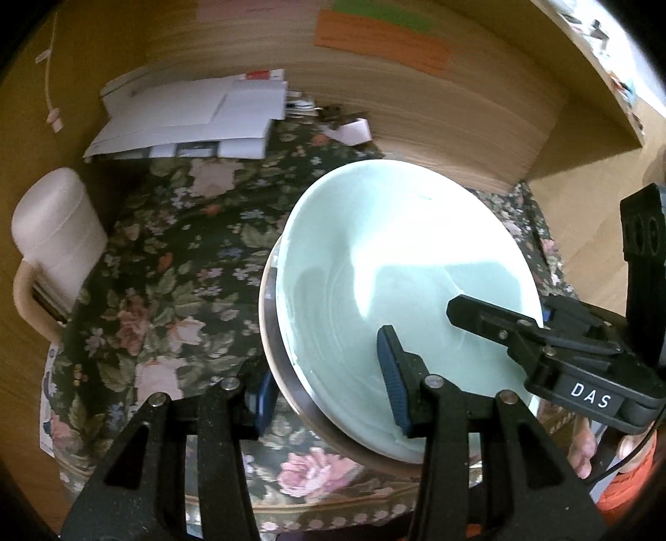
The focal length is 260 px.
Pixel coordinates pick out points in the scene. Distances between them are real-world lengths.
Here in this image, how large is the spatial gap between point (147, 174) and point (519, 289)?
1.131 feet

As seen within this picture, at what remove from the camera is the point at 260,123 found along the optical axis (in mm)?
187

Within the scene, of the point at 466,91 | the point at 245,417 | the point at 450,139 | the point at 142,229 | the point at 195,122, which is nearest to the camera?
the point at 245,417

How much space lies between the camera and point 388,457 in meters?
0.073

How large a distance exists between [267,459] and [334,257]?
155mm

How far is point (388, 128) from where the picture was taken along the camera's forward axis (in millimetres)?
377

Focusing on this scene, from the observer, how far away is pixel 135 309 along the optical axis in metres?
0.191

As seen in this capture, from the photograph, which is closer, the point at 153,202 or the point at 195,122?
the point at 195,122

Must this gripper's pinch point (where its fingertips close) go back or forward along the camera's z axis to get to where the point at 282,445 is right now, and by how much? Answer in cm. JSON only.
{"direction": "forward", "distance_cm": 2.2}

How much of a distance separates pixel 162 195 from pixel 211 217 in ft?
0.224

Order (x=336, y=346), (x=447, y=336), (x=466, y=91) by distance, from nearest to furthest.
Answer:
(x=336, y=346) → (x=447, y=336) → (x=466, y=91)

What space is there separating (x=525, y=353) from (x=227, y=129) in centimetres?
24.9

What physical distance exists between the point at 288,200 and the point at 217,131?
15.3 cm

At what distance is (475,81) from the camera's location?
293 mm

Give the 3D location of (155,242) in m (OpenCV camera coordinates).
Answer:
(-0.202, -0.029, 0.240)

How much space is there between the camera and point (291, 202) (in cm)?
32.2

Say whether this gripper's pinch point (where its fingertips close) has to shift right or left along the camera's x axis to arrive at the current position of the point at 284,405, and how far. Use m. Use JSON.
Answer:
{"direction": "left", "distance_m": 0.035}

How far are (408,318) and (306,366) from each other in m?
0.080

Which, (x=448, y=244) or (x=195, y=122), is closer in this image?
(x=448, y=244)

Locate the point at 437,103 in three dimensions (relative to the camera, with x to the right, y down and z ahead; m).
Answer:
(0.177, -0.277, 0.337)

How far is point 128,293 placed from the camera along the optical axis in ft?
0.625

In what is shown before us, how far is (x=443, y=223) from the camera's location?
0.480 feet

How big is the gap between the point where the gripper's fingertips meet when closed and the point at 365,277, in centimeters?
3.7

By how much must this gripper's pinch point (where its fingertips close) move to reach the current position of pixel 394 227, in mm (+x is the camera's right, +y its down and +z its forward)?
(37, -59, 17)

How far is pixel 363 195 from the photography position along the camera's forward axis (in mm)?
130

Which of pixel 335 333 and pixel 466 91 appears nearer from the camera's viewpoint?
pixel 335 333

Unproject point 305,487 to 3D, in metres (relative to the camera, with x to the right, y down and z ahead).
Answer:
(-0.020, 0.164, 0.138)
